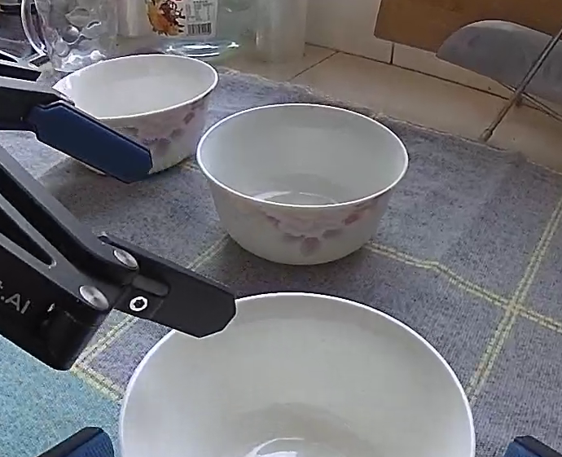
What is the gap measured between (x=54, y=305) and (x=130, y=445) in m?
0.062

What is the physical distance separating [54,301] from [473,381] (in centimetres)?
19.9

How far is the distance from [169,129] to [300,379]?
19.5cm

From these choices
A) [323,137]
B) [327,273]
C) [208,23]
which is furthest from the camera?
[208,23]

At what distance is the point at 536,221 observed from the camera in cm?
35.9

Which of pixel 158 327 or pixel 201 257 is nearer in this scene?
pixel 158 327

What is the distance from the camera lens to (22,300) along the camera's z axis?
0.387ft

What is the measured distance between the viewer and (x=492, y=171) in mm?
402

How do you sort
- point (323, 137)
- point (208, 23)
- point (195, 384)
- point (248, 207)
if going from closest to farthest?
1. point (195, 384)
2. point (248, 207)
3. point (323, 137)
4. point (208, 23)

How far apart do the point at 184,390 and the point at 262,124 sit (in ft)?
0.646

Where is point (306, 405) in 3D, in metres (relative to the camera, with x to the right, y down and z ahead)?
(0.009, 0.063, 0.211)

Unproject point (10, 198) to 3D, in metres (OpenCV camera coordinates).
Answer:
(-0.068, -0.009, 0.143)

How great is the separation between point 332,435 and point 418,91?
1.245 feet

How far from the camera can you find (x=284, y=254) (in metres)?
0.298

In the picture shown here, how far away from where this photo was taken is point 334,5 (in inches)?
22.30

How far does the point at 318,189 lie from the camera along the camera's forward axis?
1.174 ft

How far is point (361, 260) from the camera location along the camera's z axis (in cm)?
32.3

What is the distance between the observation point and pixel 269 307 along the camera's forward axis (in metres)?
0.211

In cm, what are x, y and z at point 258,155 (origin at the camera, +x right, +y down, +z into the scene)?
(-1.3, -4.3, 35.2)

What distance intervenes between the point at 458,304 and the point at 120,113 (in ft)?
0.887

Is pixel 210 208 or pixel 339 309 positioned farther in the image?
pixel 210 208

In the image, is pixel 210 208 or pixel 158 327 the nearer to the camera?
pixel 158 327

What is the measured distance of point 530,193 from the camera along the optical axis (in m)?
0.384
